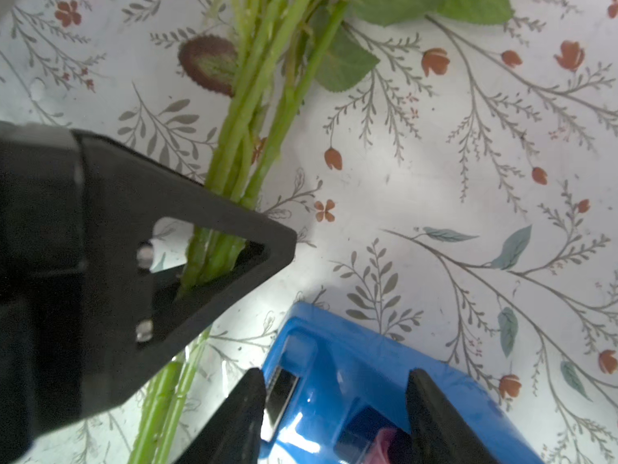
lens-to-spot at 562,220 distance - 13.2 cm
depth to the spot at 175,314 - 9.4 cm
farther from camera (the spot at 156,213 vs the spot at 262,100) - the spot at 262,100
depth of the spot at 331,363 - 11.1 cm
